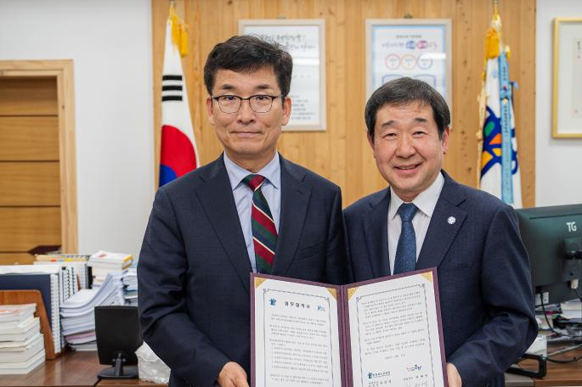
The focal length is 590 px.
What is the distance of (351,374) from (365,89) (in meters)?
2.91

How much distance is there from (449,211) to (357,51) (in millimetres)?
2760

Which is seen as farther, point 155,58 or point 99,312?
point 155,58

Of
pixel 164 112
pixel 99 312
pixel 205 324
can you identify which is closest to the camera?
pixel 205 324

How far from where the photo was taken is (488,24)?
12.6ft

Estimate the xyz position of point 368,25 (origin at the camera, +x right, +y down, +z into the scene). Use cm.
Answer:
(51, -110, 388)

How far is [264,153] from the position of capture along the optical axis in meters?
1.40

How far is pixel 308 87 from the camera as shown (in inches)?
154

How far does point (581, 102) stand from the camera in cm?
383

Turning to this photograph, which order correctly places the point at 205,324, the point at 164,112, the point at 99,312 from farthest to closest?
1. the point at 164,112
2. the point at 99,312
3. the point at 205,324

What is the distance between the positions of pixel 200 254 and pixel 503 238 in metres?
0.67

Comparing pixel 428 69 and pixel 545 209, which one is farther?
pixel 428 69

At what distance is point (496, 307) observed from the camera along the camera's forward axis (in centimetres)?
129

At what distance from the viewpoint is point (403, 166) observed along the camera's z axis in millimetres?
1356

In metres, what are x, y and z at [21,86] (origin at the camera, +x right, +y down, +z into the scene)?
(-1.83, -0.72, 4.20)

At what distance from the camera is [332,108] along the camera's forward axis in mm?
3933

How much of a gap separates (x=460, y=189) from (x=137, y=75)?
10.1 feet

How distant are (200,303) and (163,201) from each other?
0.25 metres

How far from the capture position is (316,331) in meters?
1.26

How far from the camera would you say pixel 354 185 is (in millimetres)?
3968

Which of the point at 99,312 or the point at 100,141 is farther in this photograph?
the point at 100,141

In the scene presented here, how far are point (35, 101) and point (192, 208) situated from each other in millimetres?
3293

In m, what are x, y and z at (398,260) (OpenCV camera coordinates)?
(0.25, 0.15, 1.35)
